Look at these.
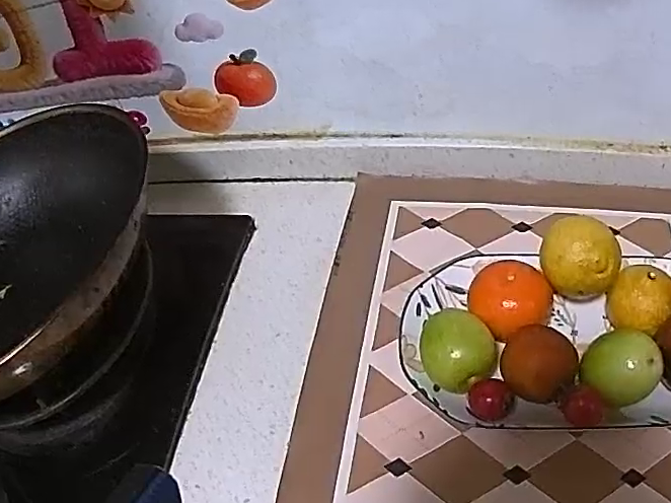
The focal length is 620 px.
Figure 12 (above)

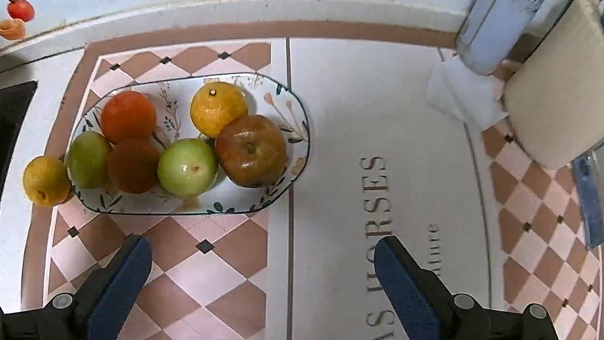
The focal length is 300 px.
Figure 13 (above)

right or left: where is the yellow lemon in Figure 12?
right
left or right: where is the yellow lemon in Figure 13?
left
